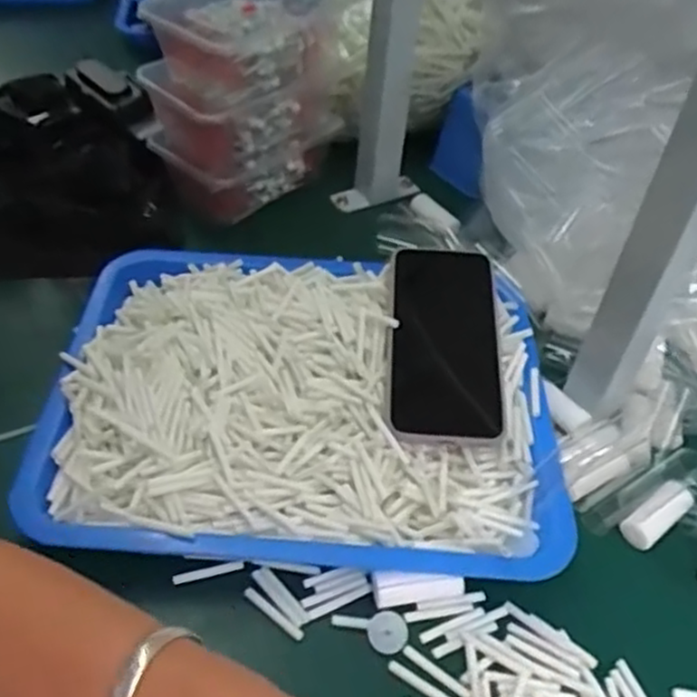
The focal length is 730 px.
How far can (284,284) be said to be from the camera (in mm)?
524

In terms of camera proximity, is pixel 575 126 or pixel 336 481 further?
pixel 575 126

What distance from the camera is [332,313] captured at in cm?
51.4

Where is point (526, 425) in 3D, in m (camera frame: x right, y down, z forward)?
(0.116, 0.050, 0.486)

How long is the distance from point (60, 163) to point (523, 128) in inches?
15.14

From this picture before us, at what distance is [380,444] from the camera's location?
45.6 cm

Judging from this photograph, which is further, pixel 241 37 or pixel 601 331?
pixel 241 37

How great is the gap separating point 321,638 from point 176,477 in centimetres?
12.3

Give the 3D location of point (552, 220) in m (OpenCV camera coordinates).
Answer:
(0.151, -0.095, 0.543)

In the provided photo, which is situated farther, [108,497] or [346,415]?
[346,415]

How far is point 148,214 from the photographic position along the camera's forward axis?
1.981 ft

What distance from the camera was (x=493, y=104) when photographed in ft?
1.980

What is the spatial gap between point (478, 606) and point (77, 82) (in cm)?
56.1

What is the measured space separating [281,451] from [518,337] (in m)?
0.184

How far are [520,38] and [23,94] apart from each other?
1.485 feet

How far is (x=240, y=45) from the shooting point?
0.534 meters

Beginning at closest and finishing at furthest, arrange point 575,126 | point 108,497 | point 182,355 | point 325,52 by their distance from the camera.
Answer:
point 108,497 → point 182,355 → point 575,126 → point 325,52

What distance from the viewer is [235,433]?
1.494 feet

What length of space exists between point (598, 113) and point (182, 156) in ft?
1.115

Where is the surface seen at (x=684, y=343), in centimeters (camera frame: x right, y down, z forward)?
(25.2, -0.4, 55.9)

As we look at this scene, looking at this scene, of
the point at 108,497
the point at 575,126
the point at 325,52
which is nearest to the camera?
the point at 108,497

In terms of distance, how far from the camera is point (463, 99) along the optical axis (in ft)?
2.218

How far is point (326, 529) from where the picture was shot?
0.437 meters
